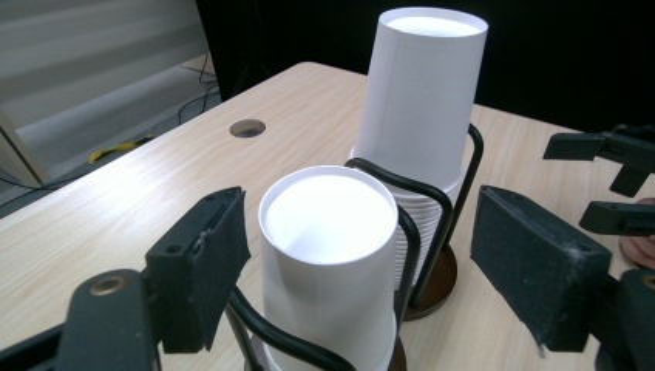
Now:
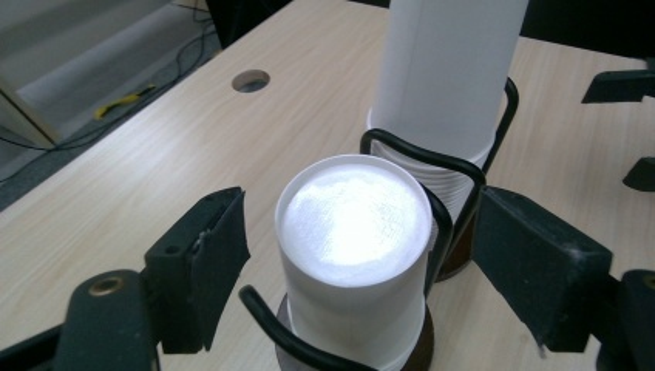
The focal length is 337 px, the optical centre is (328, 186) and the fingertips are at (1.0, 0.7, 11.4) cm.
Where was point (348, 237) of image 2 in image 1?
[324, 228]
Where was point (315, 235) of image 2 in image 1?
[295, 225]
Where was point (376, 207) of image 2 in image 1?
[351, 207]
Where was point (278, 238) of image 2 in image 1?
[260, 227]
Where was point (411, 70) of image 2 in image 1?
[387, 106]
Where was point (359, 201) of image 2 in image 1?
[336, 201]
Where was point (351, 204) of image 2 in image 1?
[329, 203]
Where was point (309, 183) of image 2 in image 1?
[292, 186]
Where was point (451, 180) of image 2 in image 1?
[424, 210]
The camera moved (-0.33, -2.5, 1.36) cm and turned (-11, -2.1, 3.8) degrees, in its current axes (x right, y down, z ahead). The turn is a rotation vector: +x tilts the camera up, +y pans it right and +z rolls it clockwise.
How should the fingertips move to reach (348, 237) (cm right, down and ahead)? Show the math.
Match in image 1: (324, 228)
Lens distortion: small
With the camera's turn undone = (324, 228) rotated by (11, 2.1, -3.8) degrees = (337, 163)
Parallax in y = 163 - 237 = -74 px
Pixels from centre = 163 - 186 = -23 px
Depth = (focal length * move down - pixels from centre * move ahead) / parallax = (337 * (-2.5) - (-23) * 1.36) / (-74) = (-842.5 - (-31.28)) / (-74) = -811.22 / (-74) = 11.0 cm
Right of the camera = (x - centre x) * depth / focal length = (348 - 328) * 11.0 / 337 = 0.7 cm
Down from the camera = (y - centre y) * depth / focal length = (237 - 186) * 11.0 / 337 = 1.7 cm
Offset = (right, down, depth) - fingertips = (0.7, 1.7, 11.0) - (1.0, 0.7, 11.4) = (-0.3, 1.0, -0.4) cm
If I closed now, would that point be between the fingertips? yes
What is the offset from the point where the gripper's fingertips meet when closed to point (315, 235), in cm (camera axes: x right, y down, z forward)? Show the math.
Match in image 1: (295, 225)
Lens distortion: small
With the camera's turn undone = (295, 225) rotated by (11, 2.1, -3.8) degrees = (308, 162)
Parallax in y = 162 - 235 = -73 px
Pixels from centre = 162 - 186 = -24 px
Depth = (focal length * move down - pixels from centre * move ahead) / parallax = (337 * (-2.5) - (-24) * 1.36) / (-73) = (-842.5 - (-32.64)) / (-73) = -809.86 / (-73) = 11.1 cm
Right of the camera = (x - centre x) * depth / focal length = (315 - 328) * 11.1 / 337 = -0.4 cm
Down from the camera = (y - centre y) * depth / focal length = (235 - 186) * 11.1 / 337 = 1.6 cm
Offset = (right, down, depth) - fingertips = (-0.4, 1.6, 11.1) - (1.0, 0.7, 11.4) = (-1.4, 0.9, -0.3) cm
If I closed now, would that point be between the fingertips? yes
